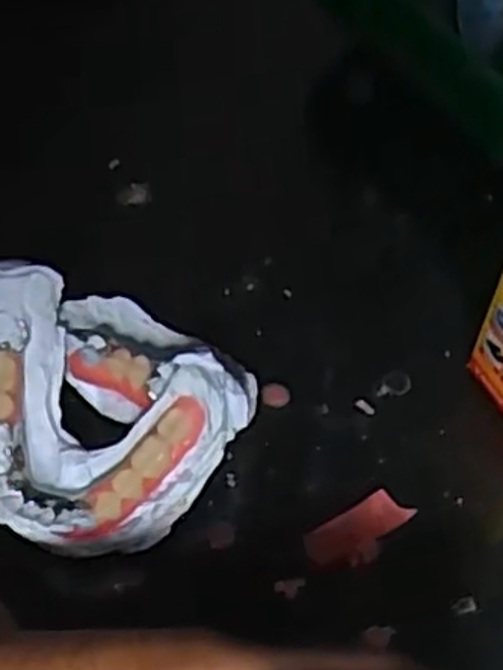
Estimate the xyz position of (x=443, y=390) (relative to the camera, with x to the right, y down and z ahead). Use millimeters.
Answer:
(60, 17, 285)

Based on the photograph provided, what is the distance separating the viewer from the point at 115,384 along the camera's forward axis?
0.879 ft

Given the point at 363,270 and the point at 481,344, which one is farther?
the point at 363,270

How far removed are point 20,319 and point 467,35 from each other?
0.614ft

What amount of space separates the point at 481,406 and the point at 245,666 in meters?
0.14

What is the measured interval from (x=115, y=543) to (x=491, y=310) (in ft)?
0.41

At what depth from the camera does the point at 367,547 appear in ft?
0.84

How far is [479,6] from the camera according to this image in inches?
13.21

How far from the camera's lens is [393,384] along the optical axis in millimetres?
287

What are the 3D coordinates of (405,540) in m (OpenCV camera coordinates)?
(0.044, 0.059, 0.257)

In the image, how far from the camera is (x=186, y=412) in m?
0.25

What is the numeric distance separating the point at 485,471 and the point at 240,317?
3.68 inches

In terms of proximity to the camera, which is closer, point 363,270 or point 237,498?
point 237,498

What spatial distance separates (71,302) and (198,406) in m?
0.06

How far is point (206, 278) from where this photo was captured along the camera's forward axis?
1.032 ft

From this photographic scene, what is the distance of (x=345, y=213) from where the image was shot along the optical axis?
0.33m

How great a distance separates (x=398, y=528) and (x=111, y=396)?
3.66 inches

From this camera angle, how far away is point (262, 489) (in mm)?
271

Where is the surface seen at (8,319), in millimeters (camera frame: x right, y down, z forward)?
(-64, -3, 254)

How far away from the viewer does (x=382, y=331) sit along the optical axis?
0.30m
